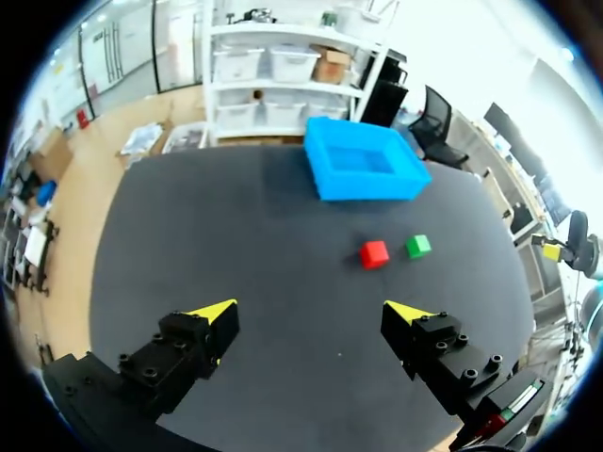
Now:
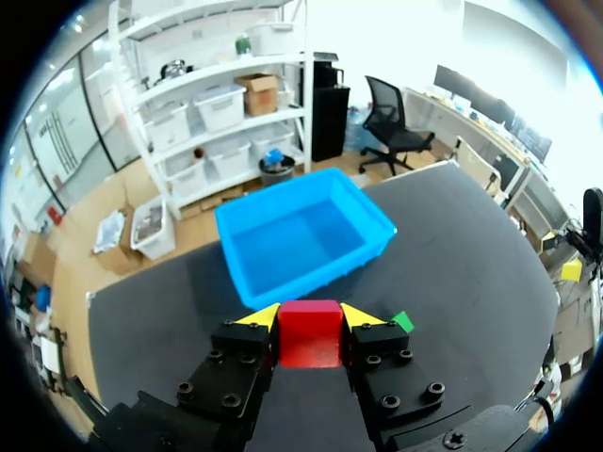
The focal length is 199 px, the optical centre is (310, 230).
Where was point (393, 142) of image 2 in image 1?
[430, 150]
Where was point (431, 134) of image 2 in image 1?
[466, 156]
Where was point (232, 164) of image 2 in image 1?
[282, 115]
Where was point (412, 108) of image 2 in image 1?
[456, 131]
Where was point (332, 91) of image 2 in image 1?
[392, 87]
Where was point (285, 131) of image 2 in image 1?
[338, 105]
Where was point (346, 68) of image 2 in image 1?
[410, 72]
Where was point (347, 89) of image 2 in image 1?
[405, 91]
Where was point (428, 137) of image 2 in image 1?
[462, 158]
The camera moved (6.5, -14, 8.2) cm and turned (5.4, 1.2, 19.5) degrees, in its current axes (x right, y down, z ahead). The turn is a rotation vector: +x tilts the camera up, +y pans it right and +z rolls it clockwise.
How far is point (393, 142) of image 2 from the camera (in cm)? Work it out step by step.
Match in image 1: (430, 150)
Lens distortion: too large to triangulate
Depth by eye ~ 123.8 cm
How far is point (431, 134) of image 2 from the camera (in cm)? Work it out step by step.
Match in image 1: (466, 156)
Lens distortion: too large to triangulate
Depth by eye ~ 117.6 cm
